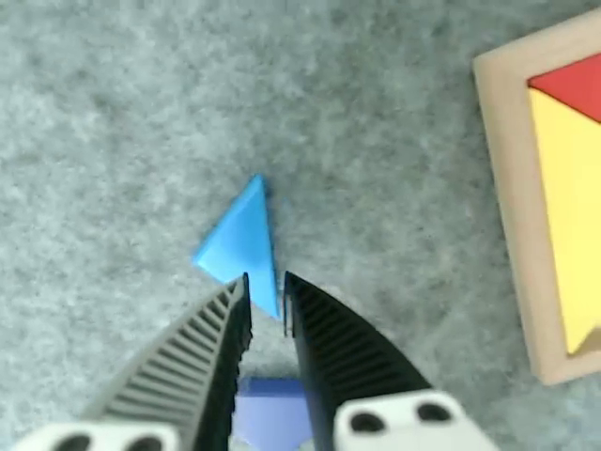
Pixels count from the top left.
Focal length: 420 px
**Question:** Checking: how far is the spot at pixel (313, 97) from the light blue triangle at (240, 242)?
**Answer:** Roughly 1.9 inches

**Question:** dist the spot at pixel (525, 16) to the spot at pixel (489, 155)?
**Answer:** Roughly 1.5 inches

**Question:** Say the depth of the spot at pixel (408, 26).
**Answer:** Roughly 4.6 inches

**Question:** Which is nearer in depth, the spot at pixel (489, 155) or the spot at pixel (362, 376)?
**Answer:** The spot at pixel (362, 376)

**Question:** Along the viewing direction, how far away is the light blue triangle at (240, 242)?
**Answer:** Roughly 5.2 inches

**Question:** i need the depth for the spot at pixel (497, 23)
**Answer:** Roughly 4.6 inches

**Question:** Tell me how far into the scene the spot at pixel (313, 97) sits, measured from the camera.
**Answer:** Roughly 4.9 inches

